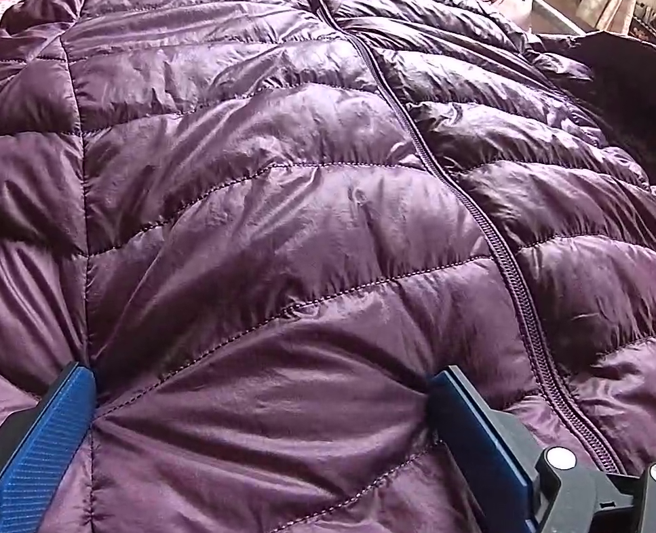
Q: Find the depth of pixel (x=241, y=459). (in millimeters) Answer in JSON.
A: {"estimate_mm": 87}
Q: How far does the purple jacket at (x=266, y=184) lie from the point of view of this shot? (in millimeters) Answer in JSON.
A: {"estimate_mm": 126}
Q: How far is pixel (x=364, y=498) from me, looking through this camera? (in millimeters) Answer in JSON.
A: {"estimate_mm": 89}
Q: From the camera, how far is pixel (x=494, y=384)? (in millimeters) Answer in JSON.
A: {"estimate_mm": 106}
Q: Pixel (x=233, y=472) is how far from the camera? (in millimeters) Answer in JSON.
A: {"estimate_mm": 86}
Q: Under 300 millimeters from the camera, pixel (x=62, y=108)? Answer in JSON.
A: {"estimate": true}
